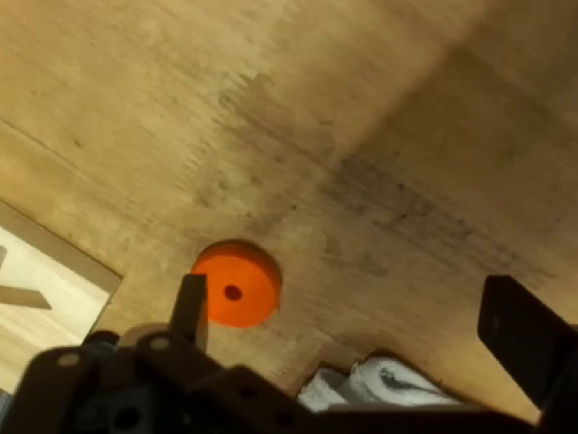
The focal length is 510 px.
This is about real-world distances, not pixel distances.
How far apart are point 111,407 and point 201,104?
0.365 feet

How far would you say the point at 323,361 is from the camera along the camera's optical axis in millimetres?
227

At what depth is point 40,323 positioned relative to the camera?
0.734 ft

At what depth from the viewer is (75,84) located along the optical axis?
0.185 meters

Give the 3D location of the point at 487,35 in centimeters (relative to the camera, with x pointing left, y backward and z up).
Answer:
(-6.0, -16.2, 5.5)

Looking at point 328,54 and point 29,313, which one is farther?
point 29,313

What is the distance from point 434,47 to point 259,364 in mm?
151

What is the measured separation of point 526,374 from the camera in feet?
0.458

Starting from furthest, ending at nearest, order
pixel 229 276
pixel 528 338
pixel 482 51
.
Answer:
pixel 229 276
pixel 482 51
pixel 528 338

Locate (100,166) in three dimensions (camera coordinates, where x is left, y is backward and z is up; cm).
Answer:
(7.5, -19.9, 2.0)

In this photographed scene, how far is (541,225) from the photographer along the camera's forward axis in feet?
0.613

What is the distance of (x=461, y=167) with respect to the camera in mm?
181

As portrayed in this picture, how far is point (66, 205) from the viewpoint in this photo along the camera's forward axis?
0.209 m

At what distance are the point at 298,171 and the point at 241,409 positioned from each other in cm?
11.5

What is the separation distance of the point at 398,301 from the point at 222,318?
7.2 centimetres

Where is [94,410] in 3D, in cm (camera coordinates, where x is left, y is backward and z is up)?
(4.1, -10.4, -4.1)

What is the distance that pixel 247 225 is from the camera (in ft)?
0.662

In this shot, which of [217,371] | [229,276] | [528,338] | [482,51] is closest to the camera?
[217,371]

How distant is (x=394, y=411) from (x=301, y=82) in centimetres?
11.4

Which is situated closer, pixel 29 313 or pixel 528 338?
pixel 528 338

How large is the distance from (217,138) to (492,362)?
14.3cm

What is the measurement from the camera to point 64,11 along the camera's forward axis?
174mm

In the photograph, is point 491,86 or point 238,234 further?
point 238,234
